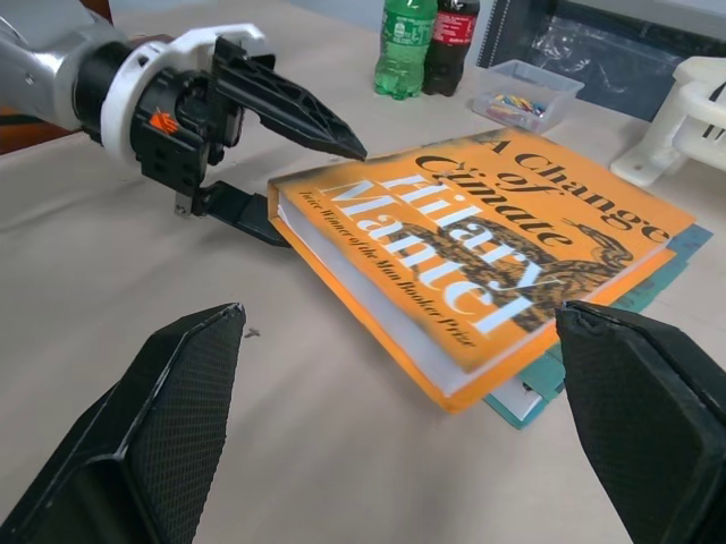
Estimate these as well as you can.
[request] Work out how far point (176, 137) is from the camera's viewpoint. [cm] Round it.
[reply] 22
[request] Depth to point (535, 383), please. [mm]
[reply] 236
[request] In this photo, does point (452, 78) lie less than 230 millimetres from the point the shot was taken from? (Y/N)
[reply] N
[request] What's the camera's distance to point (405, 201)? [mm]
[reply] 266
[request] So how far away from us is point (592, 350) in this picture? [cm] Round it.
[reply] 8
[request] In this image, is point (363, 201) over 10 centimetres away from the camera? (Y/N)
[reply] Y
